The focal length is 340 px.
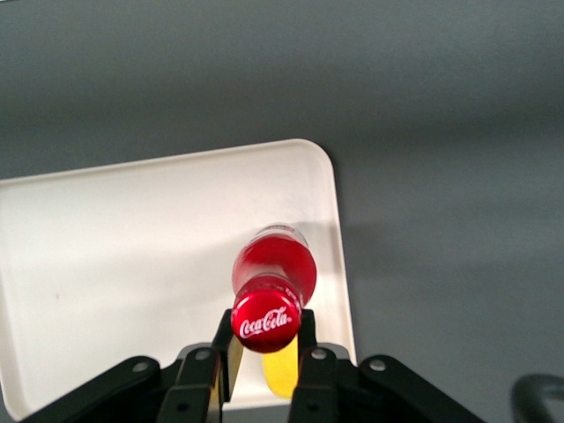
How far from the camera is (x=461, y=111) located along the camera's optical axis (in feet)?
1.077

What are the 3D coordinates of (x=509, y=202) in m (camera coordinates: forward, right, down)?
(0.333, 0.221, -0.010)

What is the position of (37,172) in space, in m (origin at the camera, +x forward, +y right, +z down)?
(0.348, -0.257, -0.041)

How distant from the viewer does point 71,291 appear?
35.6 centimetres

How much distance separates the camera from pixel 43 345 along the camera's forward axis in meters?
0.362

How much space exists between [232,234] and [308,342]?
0.235 m

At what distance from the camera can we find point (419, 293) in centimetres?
34.3

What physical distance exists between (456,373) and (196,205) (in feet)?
1.042

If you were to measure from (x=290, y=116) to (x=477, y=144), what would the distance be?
0.607 feet

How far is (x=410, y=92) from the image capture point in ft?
1.078

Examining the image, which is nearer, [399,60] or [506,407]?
[399,60]

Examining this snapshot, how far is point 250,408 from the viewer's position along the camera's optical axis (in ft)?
1.179

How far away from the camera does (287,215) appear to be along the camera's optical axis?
1.119 feet

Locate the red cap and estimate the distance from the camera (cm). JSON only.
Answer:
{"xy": [266, 322], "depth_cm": 12.9}

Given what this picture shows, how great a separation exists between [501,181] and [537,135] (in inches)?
2.16

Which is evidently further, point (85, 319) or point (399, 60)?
point (85, 319)

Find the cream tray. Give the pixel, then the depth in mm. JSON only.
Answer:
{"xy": [132, 256], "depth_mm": 351}

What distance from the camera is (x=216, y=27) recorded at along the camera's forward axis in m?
0.331
